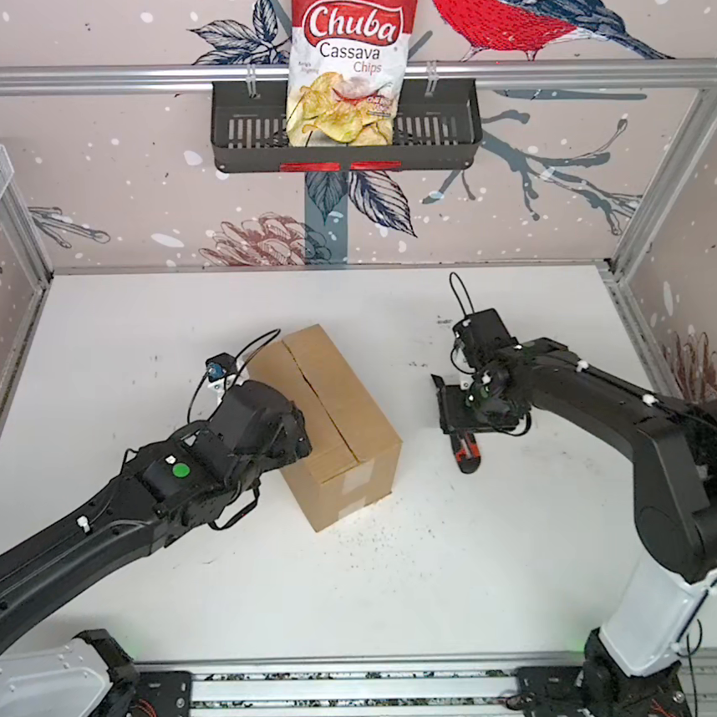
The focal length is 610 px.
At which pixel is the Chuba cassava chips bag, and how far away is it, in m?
(331, 105), 0.890 m
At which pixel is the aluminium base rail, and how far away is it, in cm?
(361, 705), 75.6 cm
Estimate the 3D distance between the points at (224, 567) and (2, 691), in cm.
38.9
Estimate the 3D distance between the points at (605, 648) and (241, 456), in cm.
45.1
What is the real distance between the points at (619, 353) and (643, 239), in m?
0.258
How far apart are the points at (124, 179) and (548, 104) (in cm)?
75.2
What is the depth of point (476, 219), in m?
1.205
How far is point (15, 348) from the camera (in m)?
1.182
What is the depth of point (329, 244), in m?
1.245
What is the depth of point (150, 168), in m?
1.097
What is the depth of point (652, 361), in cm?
113.4
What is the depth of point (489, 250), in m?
1.257
